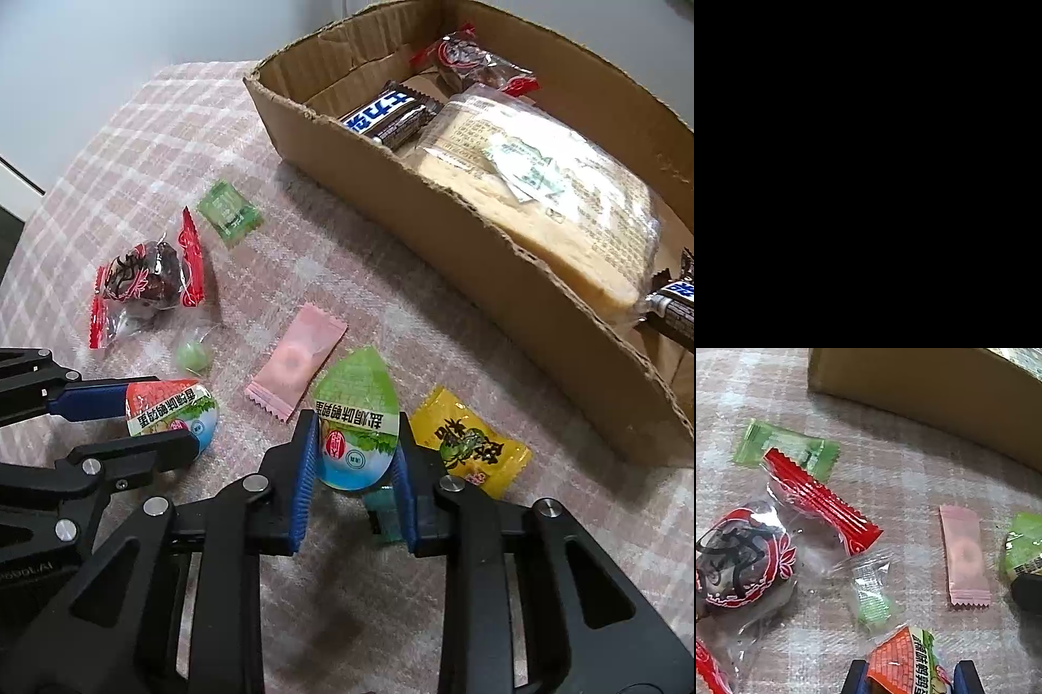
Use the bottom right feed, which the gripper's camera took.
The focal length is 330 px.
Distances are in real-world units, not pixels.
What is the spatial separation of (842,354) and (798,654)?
0.132m

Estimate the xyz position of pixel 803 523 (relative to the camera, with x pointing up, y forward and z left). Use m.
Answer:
(-0.001, 0.136, 0.027)

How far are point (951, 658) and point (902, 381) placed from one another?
0.130m

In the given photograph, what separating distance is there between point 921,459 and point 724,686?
0.447ft

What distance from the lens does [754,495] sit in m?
0.142

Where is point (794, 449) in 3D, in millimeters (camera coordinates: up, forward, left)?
(34, 151, 35)

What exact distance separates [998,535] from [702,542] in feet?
0.446

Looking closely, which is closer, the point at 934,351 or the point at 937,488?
the point at 934,351

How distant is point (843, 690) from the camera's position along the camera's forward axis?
9.2 cm

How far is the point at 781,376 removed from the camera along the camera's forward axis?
0.174 meters

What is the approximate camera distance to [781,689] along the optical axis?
0.110 metres

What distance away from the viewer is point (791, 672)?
0.114m

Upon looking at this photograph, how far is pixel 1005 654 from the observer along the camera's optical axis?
0.442ft

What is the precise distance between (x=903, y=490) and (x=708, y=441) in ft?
0.328

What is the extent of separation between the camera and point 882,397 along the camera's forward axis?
167mm

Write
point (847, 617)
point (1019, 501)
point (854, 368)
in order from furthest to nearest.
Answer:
point (1019, 501)
point (854, 368)
point (847, 617)

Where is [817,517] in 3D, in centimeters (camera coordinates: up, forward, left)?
(0.2, 12.7, 2.0)

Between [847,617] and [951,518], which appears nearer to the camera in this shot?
[847,617]

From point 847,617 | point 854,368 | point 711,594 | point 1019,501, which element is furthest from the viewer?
point 1019,501

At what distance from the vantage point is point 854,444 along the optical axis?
164mm

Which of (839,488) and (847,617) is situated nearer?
(847,617)

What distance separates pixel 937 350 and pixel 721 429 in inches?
4.20

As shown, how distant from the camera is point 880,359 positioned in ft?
0.466
